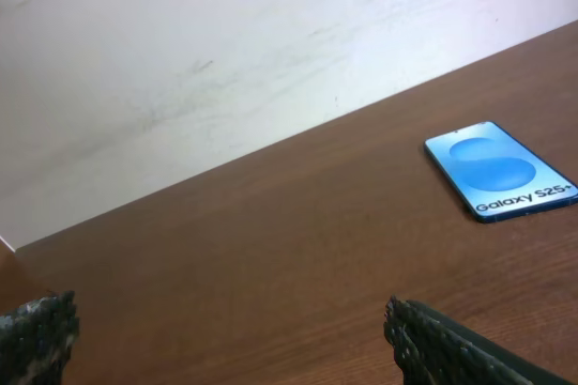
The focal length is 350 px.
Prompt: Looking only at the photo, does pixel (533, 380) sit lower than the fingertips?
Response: Yes.

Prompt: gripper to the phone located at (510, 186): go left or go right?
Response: Confirmed: right.

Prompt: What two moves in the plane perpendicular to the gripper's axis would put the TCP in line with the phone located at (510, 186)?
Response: It's 24.6 centimeters to the right and 5.9 centimeters down.

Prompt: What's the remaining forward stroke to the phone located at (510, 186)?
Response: Around 21.1 centimeters to go.

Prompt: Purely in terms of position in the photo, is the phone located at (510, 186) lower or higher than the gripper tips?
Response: The phone located at (510, 186) is higher in the photo.

